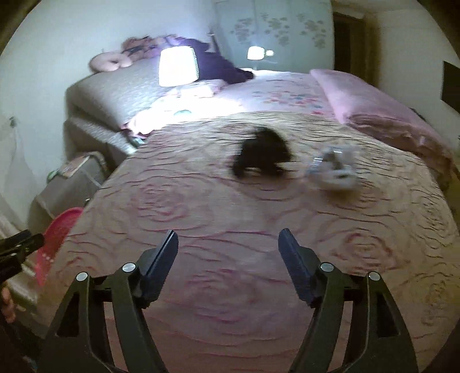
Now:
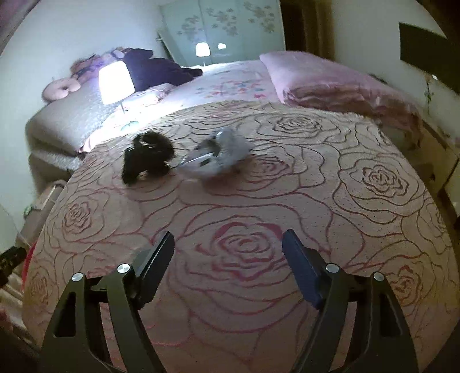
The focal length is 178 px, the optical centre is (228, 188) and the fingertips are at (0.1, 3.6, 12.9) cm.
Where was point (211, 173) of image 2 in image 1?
[346, 188]
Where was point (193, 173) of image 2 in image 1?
[324, 183]
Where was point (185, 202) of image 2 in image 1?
[315, 209]
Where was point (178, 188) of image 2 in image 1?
[304, 194]
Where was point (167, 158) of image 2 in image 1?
[281, 160]
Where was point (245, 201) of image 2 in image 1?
[359, 216]
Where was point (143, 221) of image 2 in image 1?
[270, 221]
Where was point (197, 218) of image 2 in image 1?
[330, 225]
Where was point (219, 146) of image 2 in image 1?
[340, 163]
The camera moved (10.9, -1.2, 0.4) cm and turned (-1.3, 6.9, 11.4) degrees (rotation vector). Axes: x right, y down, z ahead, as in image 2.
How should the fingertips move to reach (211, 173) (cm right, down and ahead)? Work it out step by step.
In image 1: (346, 188)
Lens distortion: too large to triangulate
Depth ≈ 16.0 cm
Right of the camera = (x − centre x) × depth ÷ focal length = (211 − 228) × 16.0 ÷ 178 = -1.5 cm
Down from the camera = (y − centre y) × depth ÷ focal length = (173 − 188) × 16.0 ÷ 178 = -1.3 cm
From the fingertips = (right, down, depth) − fingertips = (-1.5, -1.3, 16.0) − (0.1, 3.6, 12.9) = (-1.6, -4.9, 3.1) cm
Between the fingers? no
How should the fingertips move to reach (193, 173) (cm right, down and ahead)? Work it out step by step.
In image 1: (324, 183)
Lens distortion: too large to triangulate
Depth ≈ 16.4 cm
Right of the camera = (x − centre x) × depth ÷ focal length = (193 − 228) × 16.4 ÷ 178 = -3.2 cm
Down from the camera = (y − centre y) × depth ÷ focal length = (173 − 188) × 16.4 ÷ 178 = -1.4 cm
From the fingertips = (right, down, depth) − fingertips = (-3.2, -1.4, 16.4) − (0.1, 3.6, 12.9) = (-3.3, -5.0, 3.5) cm
Between the fingers? no
